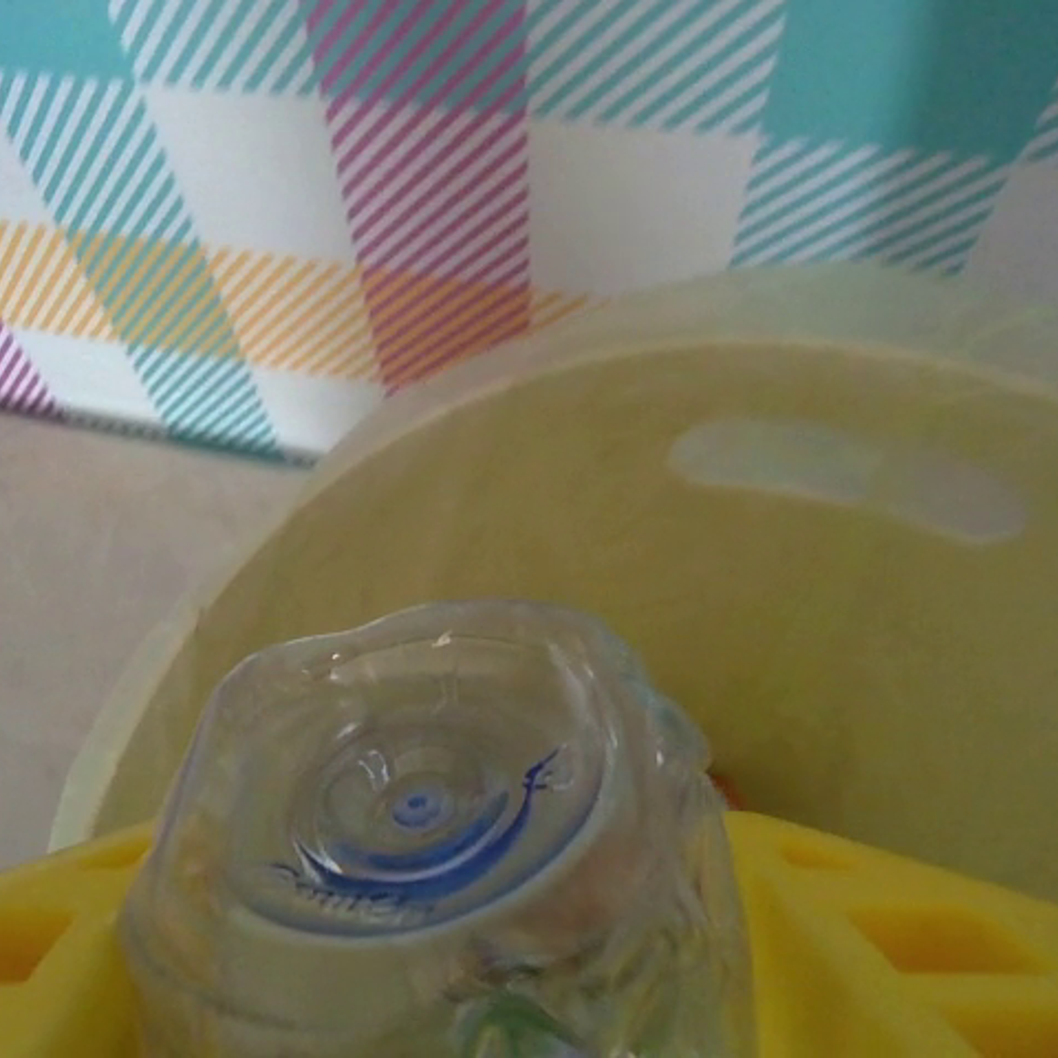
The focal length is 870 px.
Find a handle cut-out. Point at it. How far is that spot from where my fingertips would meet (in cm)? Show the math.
Where the fingertips would meet: pixel (464, 858), depth ≈ 9.3 cm
Handle cut-out: pixel (847, 474), depth ≈ 22.9 cm
Ahead = object depth - fingertip depth = 22.9 - 9.3 = 13.6 cm
Right of the fingertips ≈ 10.4 cm
Down from the fingertips ≈ -5.0 cm
Straight-line distance = sqrt(ahead^2 + right^2 + down^2) = sqrt(13.6^2 + 10.4^2 + (-5.0)^2) = 17.8 cm
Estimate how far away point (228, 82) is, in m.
0.36
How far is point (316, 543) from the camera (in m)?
0.19
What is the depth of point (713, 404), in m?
0.22
